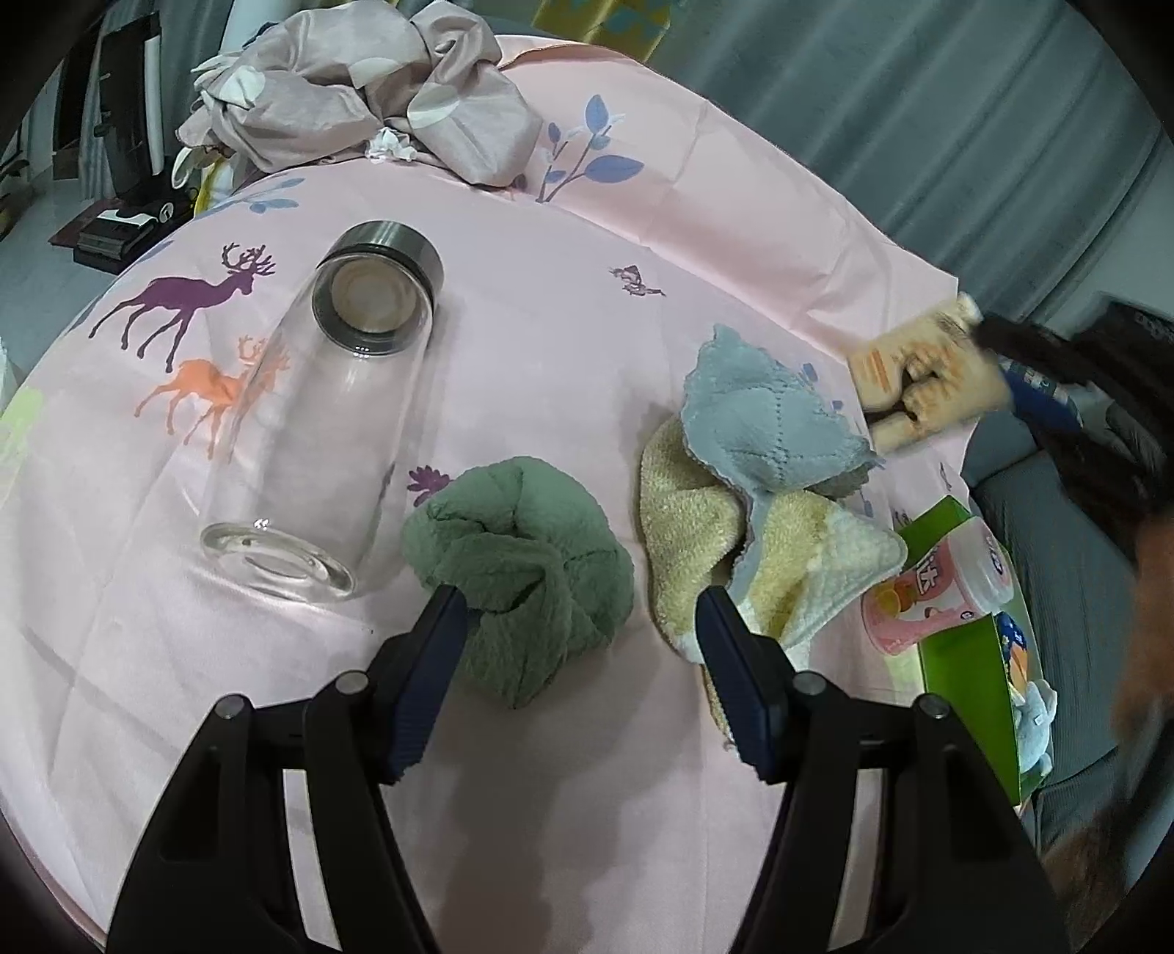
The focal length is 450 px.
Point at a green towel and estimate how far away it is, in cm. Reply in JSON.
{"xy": [525, 580], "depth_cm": 13.4}
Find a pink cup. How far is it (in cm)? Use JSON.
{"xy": [940, 580], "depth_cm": 21.0}
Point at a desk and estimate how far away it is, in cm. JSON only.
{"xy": [514, 309], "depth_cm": 27.3}
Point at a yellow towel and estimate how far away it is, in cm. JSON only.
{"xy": [690, 536], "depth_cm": 18.4}
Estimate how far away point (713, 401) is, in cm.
19.0
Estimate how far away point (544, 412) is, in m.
0.234
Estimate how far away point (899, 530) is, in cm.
33.1
